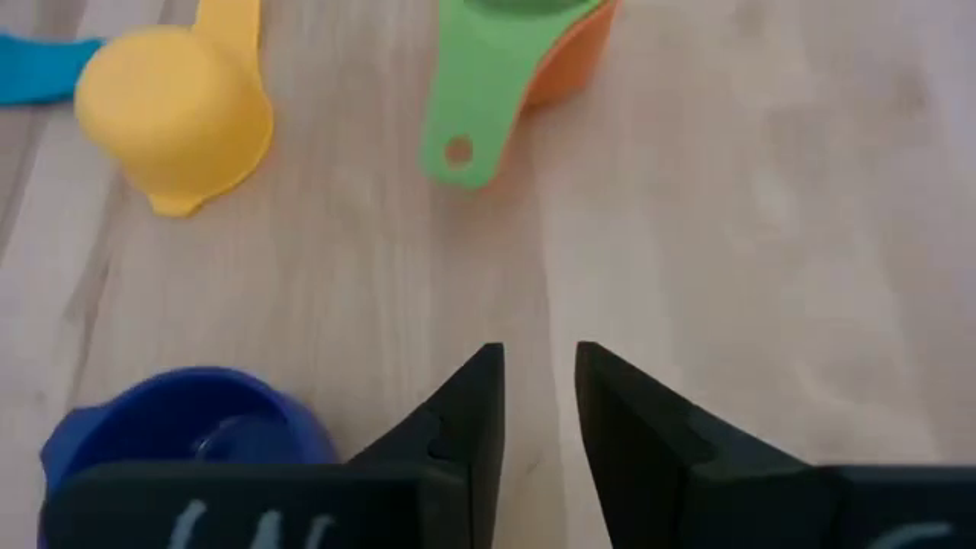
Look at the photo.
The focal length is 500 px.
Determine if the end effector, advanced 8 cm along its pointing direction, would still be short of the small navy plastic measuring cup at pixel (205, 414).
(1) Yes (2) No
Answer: 2
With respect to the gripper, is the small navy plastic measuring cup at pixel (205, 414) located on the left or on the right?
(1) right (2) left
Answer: 2
